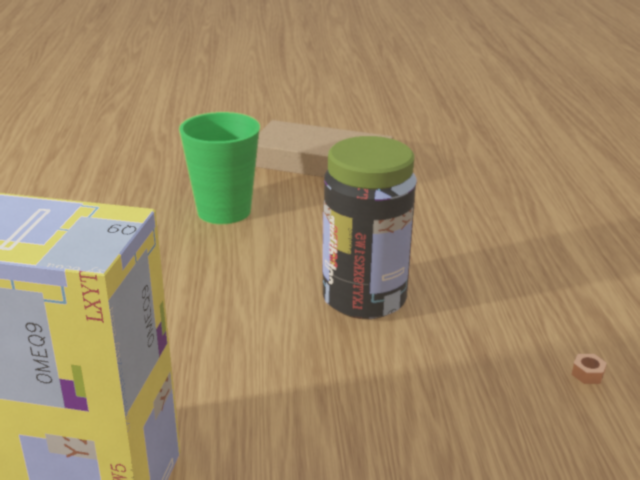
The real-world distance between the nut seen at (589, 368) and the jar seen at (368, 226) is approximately 17.9 cm.
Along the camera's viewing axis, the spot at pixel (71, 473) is 41.8 cm out.
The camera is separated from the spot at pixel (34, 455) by 41.7 cm.
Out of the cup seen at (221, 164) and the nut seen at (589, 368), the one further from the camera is the cup.
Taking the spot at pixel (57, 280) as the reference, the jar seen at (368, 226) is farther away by 20.0 cm.
